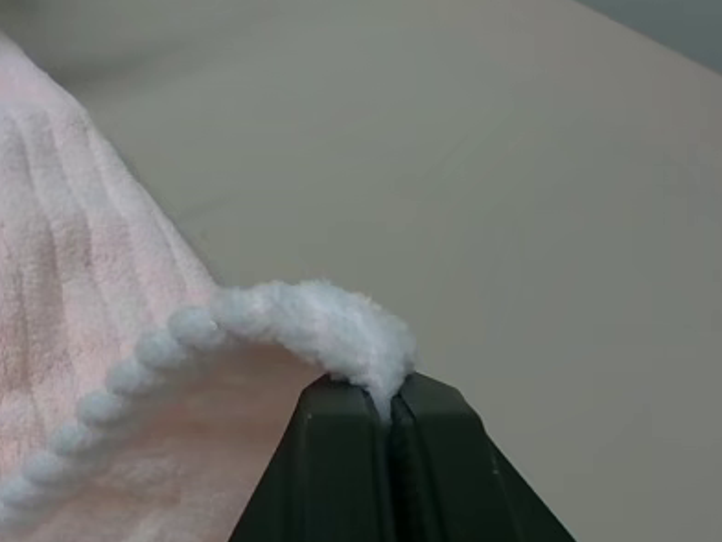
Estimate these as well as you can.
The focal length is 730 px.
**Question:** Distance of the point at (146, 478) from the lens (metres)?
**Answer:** 0.098 metres

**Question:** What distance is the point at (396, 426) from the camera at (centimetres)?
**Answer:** 7.6 centimetres

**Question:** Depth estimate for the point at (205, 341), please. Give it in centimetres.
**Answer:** 8.7 centimetres

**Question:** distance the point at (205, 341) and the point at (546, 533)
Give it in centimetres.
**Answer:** 4.4 centimetres

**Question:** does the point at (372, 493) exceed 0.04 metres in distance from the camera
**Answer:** yes

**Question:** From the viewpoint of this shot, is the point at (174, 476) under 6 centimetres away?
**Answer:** no

